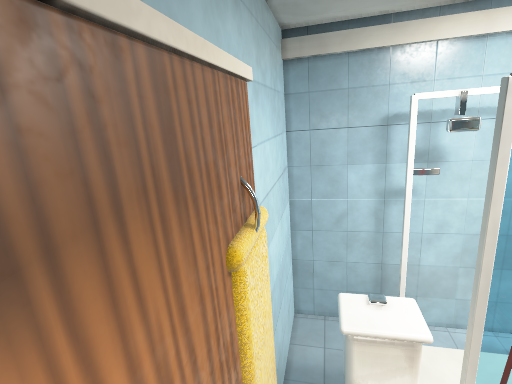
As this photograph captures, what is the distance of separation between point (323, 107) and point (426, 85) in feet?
2.439

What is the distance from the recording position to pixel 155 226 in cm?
38.1

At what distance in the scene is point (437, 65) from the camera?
2030mm

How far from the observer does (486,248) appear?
101.8 cm

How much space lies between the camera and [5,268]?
0.203 m

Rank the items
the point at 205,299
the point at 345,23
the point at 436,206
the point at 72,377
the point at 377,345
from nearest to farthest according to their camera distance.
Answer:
1. the point at 72,377
2. the point at 205,299
3. the point at 377,345
4. the point at 345,23
5. the point at 436,206

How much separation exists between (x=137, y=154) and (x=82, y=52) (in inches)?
4.64

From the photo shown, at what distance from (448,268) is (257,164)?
2.046 m

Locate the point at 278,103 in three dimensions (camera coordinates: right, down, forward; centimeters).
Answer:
(16.2, -63.9, 204.2)

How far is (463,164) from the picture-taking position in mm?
2157

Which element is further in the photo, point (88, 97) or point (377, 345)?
point (377, 345)

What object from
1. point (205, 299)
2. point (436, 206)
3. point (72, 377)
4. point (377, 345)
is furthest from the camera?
point (436, 206)

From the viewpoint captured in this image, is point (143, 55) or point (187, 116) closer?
point (143, 55)

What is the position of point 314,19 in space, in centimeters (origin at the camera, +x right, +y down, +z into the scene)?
(41.8, -123.4, 202.4)

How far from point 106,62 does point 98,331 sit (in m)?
0.278

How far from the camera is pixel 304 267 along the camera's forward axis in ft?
8.849

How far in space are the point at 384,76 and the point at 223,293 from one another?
2126 mm

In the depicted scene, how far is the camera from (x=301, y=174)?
2.468m

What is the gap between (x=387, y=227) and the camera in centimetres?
241.6

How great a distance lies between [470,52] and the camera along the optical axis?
6.451ft

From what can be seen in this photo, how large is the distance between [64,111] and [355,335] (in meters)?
1.601

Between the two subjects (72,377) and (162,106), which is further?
(162,106)

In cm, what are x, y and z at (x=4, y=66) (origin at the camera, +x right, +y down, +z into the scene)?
(-18.1, -9.1, 20.4)
